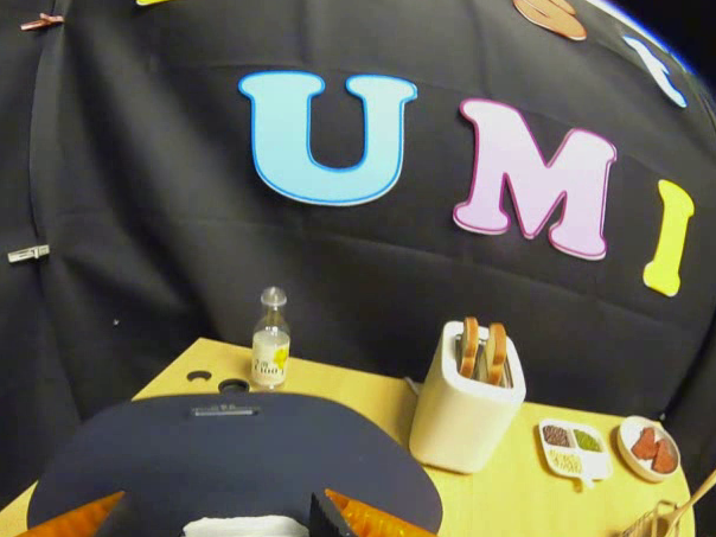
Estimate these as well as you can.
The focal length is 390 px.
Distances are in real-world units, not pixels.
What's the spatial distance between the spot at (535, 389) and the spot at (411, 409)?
Approx. 33.7cm

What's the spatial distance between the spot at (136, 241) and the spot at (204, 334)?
Approx. 27.8cm

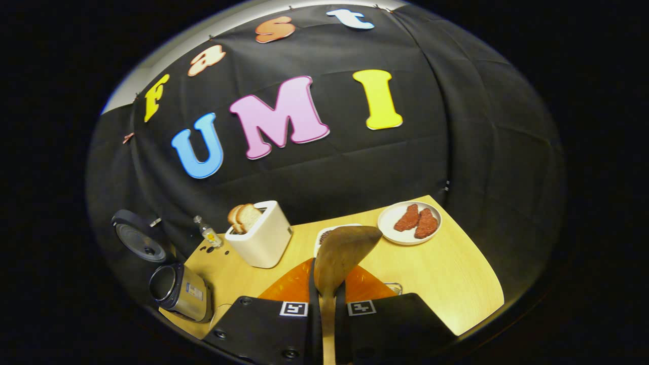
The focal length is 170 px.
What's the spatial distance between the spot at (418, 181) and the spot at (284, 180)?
Approx. 61.6cm

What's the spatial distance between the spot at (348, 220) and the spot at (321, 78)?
Approx. 63.1cm

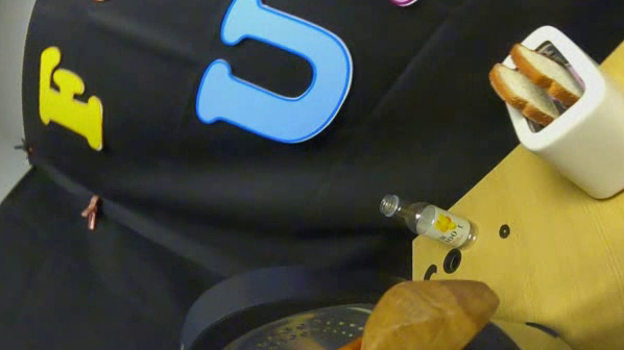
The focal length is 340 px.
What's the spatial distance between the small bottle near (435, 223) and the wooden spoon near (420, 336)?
Approx. 45.3cm

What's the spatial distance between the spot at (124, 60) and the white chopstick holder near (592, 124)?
Approx. 87.8cm

